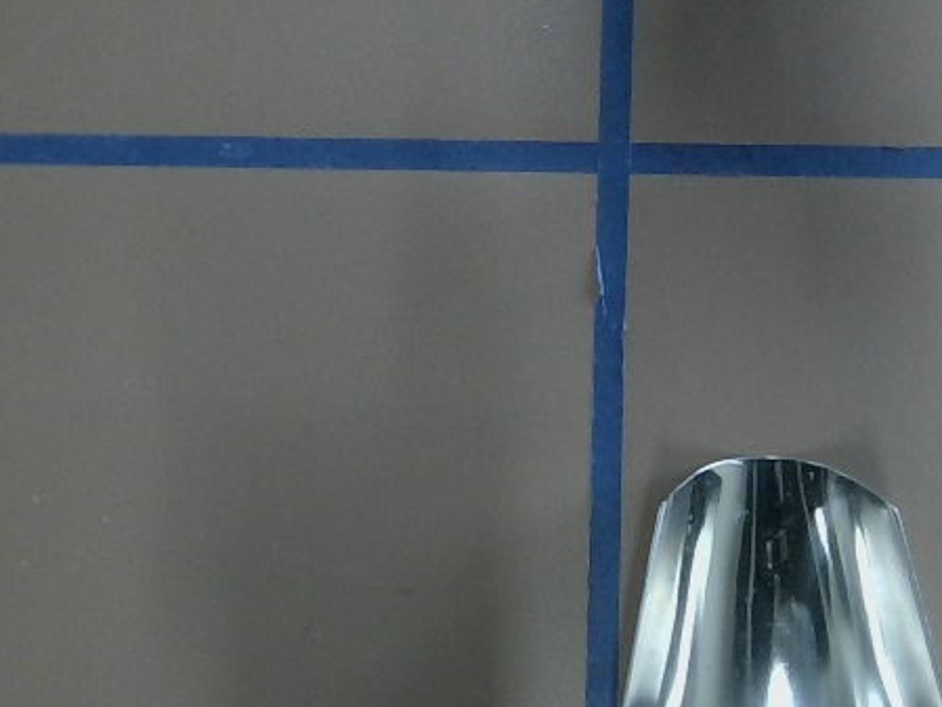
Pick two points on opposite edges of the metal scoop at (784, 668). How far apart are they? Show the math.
Real size ≈ 9.2 cm
Edge pixels: (628, 668), (934, 668)
Apparent size = 934 − 628 = 306 px
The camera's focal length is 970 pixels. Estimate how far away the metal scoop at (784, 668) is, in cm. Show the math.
Distance = focal length × real size / apparent size = 970 × 9.2 / 306 = 29.2 cm
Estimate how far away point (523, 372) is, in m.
0.309
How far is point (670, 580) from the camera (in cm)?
29.6
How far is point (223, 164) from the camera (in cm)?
31.0
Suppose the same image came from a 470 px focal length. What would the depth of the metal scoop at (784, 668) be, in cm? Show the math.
Distance = focal length × real size / apparent size = 470 × 9.2 / 306 = 14.1 cm
